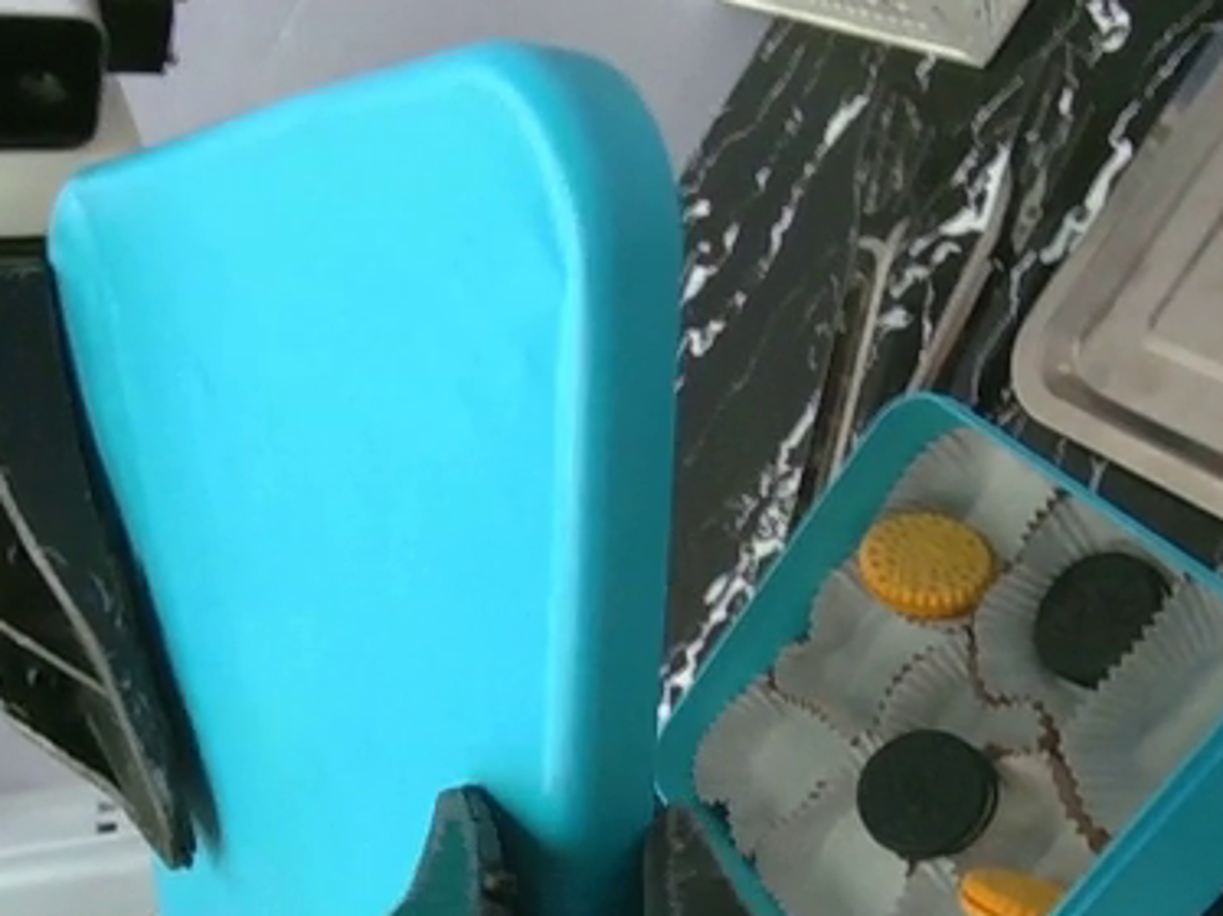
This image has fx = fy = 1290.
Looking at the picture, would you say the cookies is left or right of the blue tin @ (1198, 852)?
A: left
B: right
A
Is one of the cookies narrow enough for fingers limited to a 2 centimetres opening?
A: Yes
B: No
B
